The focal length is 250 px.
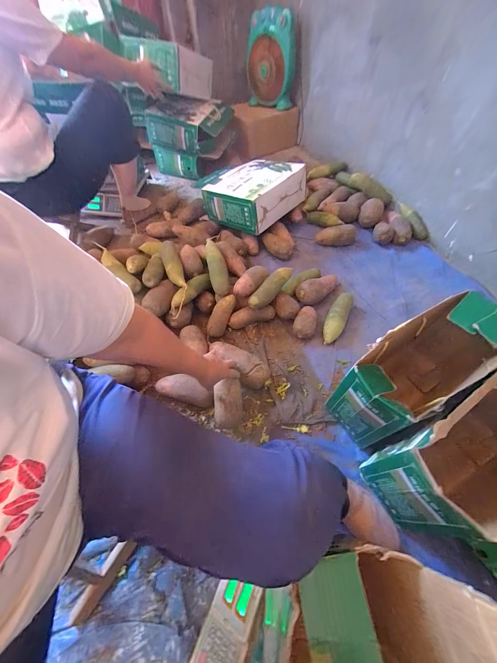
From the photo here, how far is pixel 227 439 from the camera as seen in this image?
283mm

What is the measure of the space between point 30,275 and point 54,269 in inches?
0.87

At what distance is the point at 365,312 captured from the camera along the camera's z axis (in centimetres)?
83.7

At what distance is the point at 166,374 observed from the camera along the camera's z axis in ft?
2.330

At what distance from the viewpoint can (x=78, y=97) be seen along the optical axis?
787 millimetres

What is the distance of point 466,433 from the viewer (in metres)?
0.615

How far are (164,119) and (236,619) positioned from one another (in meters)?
1.517

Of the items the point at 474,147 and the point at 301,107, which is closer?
the point at 474,147

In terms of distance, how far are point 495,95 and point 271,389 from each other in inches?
40.37

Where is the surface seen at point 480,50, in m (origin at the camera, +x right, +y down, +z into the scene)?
(0.640, -0.776, 0.696)

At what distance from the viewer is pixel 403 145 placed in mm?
980

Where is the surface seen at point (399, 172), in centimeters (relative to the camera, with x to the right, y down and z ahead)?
(61.1, -64.3, 102.1)

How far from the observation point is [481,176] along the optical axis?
78.3 cm

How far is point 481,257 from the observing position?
84.0 centimetres

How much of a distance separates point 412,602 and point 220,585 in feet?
1.242

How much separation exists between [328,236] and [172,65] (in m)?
0.776

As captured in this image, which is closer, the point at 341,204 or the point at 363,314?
the point at 363,314

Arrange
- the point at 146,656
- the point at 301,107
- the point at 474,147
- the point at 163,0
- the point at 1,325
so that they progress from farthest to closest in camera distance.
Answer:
the point at 301,107 > the point at 163,0 > the point at 474,147 > the point at 146,656 > the point at 1,325

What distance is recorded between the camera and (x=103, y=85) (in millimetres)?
738

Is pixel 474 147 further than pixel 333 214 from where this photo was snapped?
No

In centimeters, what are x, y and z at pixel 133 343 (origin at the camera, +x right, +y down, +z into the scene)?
(-16.1, 1.7, 35.1)

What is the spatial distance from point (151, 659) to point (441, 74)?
1.593 metres

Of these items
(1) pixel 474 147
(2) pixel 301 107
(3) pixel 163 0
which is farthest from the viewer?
(2) pixel 301 107
